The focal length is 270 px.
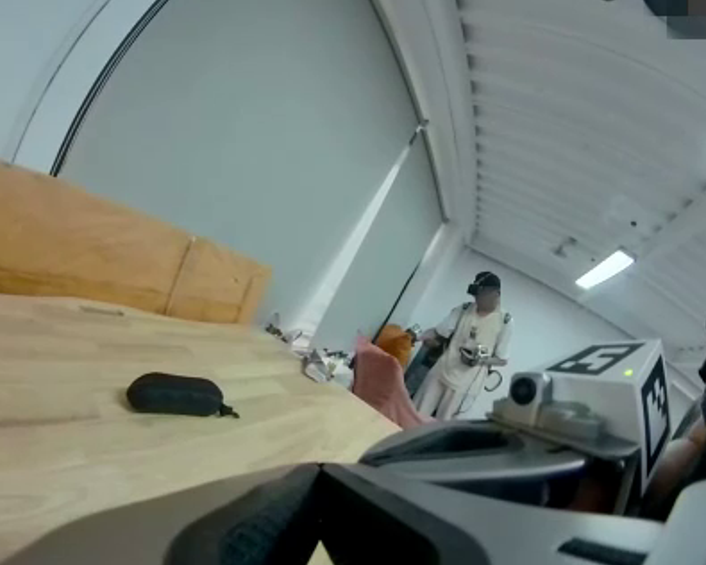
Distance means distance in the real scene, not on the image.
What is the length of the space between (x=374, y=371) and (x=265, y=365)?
2.926 feet

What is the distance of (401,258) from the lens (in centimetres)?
301.2

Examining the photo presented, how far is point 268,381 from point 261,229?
86.5cm

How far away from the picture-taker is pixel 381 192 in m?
2.159

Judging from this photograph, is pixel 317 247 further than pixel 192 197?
Yes

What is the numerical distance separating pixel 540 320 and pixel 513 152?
2.323 metres

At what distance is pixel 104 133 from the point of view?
1.834 feet

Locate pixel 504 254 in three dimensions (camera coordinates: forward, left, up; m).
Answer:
(3.952, -2.299, 0.467)

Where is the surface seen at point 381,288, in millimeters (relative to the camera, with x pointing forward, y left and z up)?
(2885, -304, -63)

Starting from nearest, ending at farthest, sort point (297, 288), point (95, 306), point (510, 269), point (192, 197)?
point (95, 306), point (192, 197), point (297, 288), point (510, 269)

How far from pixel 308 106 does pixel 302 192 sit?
17.40 inches

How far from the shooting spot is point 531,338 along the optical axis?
3.384m

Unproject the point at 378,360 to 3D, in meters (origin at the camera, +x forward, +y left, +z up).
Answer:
(1.532, -0.152, -0.449)

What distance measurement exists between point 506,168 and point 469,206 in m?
0.926

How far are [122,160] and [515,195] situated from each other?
11.243 ft

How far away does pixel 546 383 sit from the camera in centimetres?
13.9

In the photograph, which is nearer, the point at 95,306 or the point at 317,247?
the point at 95,306

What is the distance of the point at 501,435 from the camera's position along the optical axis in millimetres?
129

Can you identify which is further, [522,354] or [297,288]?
[522,354]

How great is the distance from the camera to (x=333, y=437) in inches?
22.23

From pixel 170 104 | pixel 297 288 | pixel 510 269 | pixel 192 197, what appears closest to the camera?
pixel 170 104

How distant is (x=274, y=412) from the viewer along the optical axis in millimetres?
540

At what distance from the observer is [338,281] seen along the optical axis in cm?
216.0
